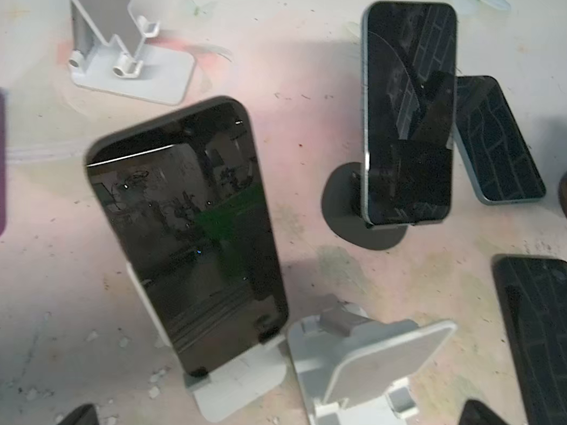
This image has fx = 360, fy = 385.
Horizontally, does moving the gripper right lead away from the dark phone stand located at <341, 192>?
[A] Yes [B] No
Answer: B
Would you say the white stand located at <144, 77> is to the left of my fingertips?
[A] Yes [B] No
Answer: A
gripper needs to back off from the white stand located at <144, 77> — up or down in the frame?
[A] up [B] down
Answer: B
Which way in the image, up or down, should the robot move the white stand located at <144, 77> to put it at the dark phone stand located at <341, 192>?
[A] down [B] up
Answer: A
